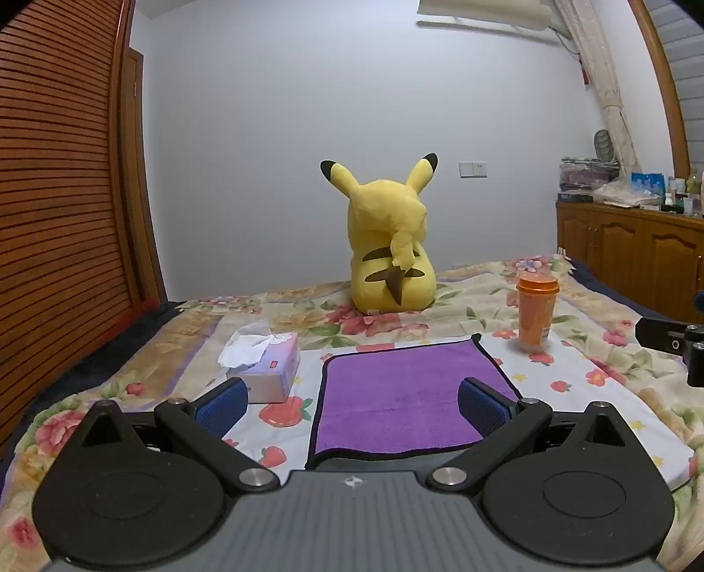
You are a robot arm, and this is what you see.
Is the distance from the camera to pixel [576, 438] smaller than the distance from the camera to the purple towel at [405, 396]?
yes

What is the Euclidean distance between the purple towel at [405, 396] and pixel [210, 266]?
172.3 cm

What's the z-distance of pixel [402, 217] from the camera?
78.1 cm

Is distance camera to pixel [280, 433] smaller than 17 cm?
no

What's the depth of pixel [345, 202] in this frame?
177.1 cm

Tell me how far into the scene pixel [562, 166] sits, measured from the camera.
162.1 cm

